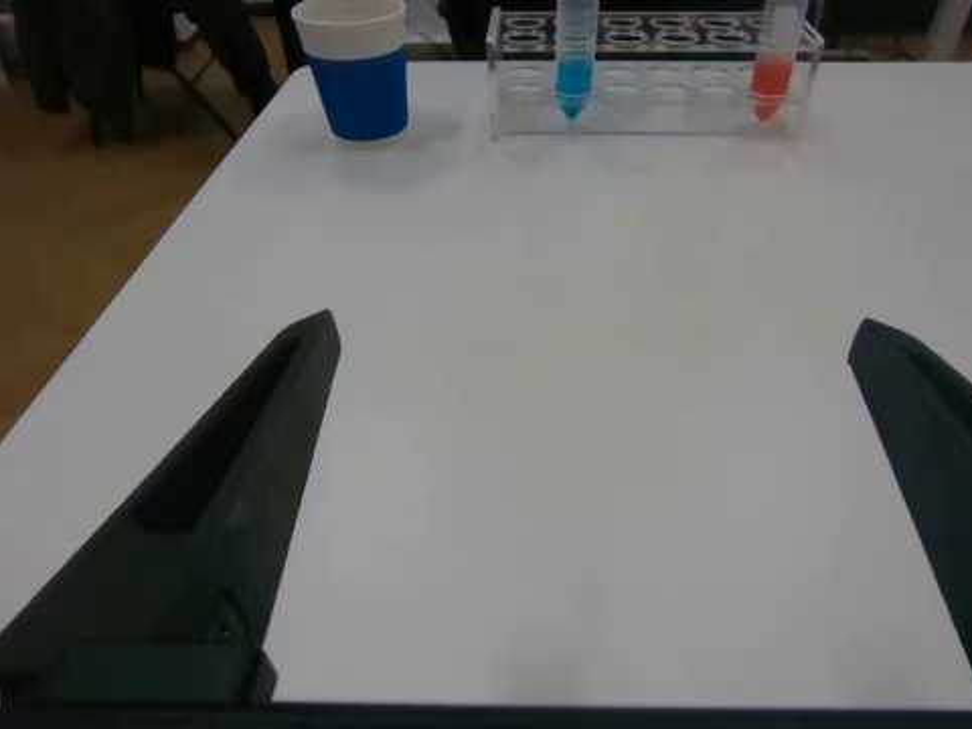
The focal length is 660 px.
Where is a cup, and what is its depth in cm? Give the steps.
Pixel: (349, 29)
Edge pixels: (312, 71), (405, 69)
Apparent span = sqrt((405 - 312)^2 + (71 - 69)^2) = 93 px
True span ≈ 6.3 cm
Distance = focal length * true span / apparent span = 660 * 6.3 / 93 = 44.7 cm
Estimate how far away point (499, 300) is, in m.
0.356
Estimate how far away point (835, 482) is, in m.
0.269
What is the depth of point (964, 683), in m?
0.212
